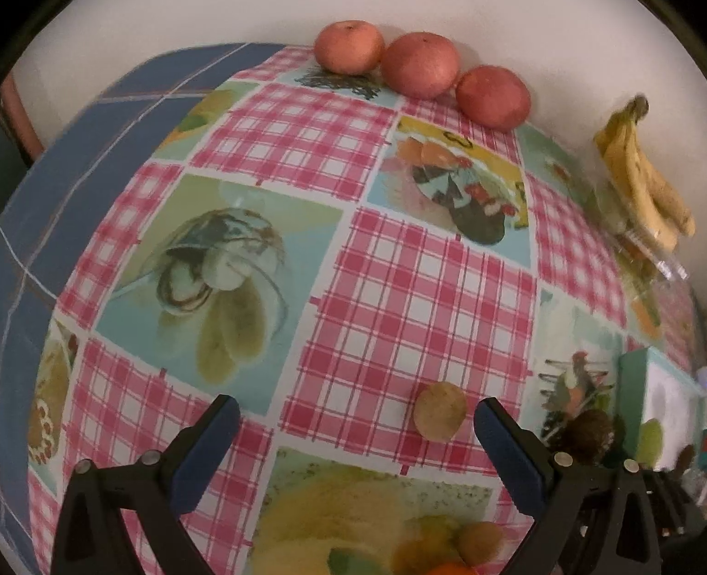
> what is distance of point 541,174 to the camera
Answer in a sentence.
It's about 220 millimeters away.
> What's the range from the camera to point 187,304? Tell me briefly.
Somewhere near 125 millimeters.
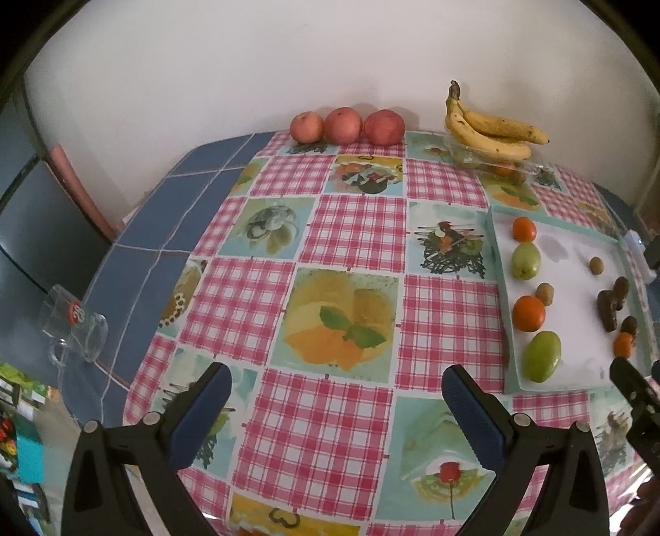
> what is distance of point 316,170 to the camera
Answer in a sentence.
It's about 384 millimeters away.
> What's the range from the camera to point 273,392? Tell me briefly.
Somewhere near 220 millimeters.
